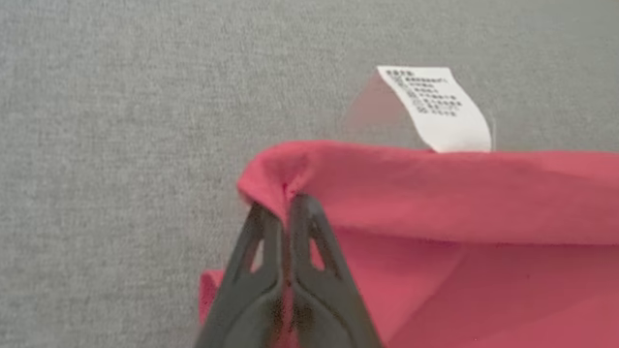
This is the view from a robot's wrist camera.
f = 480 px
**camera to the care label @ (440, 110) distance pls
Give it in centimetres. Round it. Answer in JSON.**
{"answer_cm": 14}

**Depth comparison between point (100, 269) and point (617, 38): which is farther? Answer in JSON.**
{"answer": "point (617, 38)"}

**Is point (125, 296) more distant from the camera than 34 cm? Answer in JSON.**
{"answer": false}

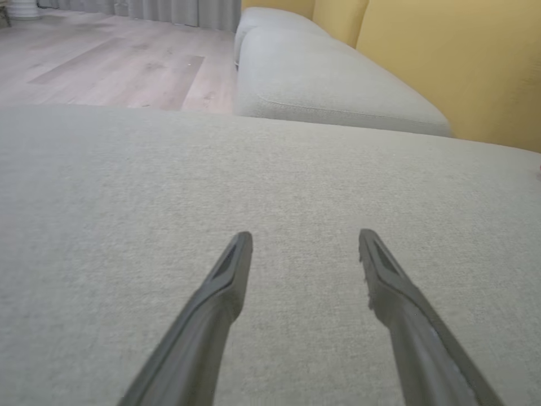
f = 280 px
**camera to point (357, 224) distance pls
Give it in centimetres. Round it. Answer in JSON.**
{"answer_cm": 24}

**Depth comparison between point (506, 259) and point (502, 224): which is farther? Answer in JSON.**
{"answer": "point (502, 224)"}

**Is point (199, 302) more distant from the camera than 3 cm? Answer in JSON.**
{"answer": true}

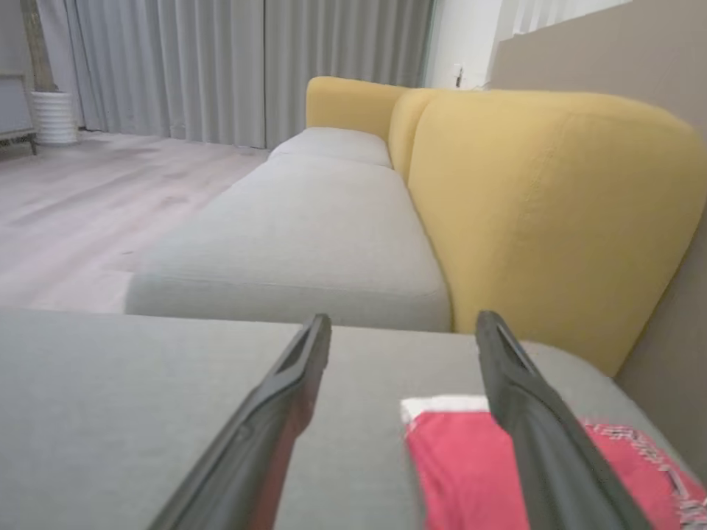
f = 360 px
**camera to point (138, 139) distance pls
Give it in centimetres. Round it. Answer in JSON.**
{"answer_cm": 352}

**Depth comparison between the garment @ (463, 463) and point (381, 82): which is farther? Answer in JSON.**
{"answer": "point (381, 82)"}

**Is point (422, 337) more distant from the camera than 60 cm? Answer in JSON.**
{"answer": false}

